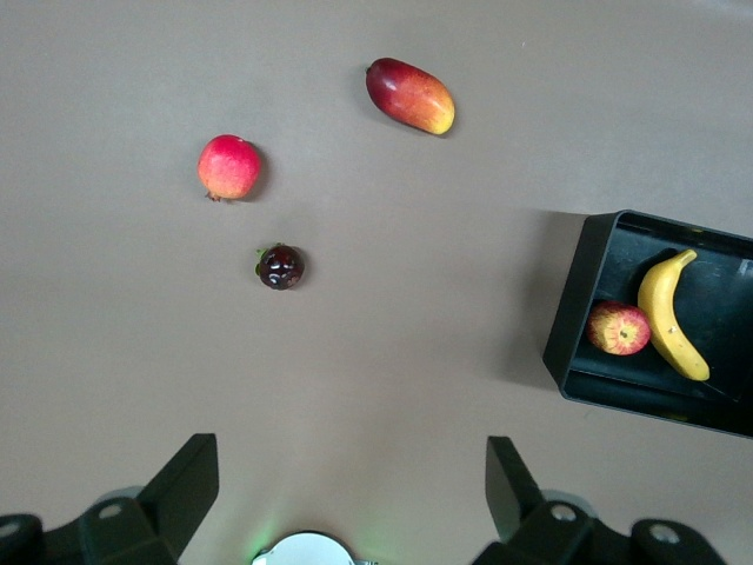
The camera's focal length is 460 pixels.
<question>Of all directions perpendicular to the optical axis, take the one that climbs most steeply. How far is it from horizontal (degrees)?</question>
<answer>11</answer>
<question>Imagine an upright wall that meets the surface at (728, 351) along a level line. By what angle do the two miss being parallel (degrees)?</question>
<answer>89</answer>
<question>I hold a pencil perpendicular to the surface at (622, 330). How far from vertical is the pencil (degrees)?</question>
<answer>9</answer>
